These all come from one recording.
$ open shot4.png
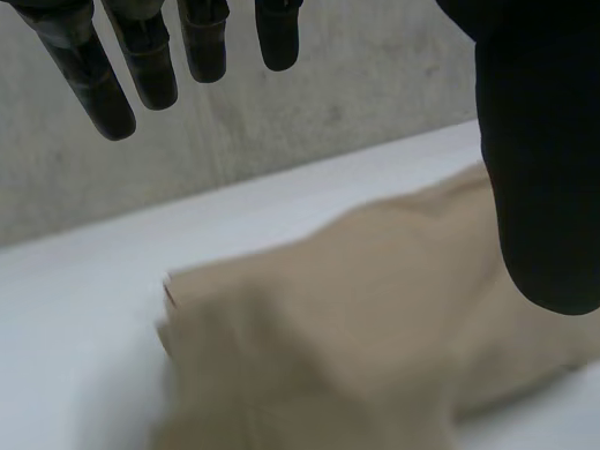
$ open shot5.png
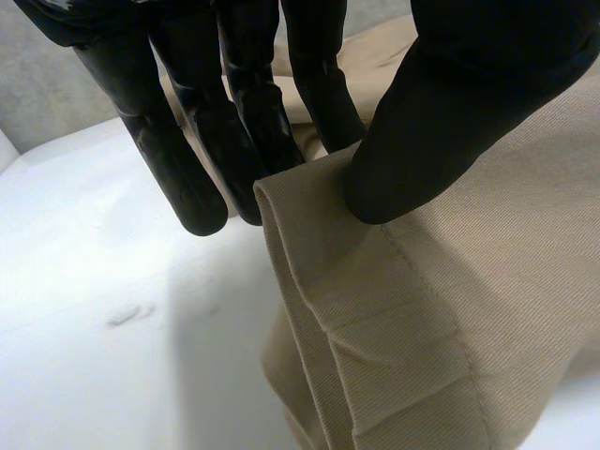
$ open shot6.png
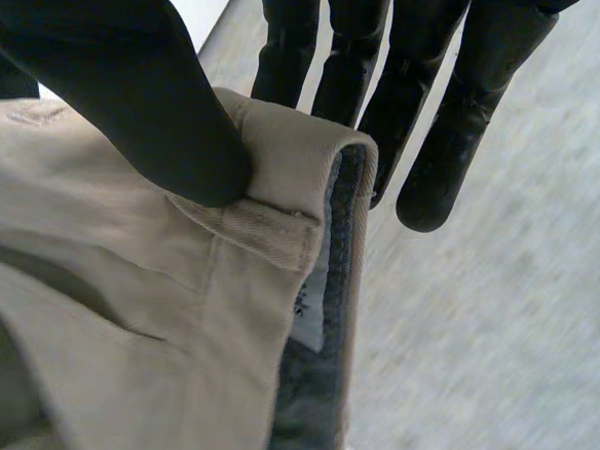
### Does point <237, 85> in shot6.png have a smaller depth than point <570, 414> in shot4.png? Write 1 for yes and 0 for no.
0

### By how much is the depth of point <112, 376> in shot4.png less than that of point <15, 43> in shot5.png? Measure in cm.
20.9 centimetres.

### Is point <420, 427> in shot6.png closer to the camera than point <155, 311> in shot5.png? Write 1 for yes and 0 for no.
0

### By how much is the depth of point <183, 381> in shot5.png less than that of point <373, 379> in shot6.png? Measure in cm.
49.6 centimetres.

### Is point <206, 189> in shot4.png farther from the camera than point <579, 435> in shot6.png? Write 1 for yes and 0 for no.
1

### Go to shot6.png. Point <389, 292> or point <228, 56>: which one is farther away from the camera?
Point <228, 56>.

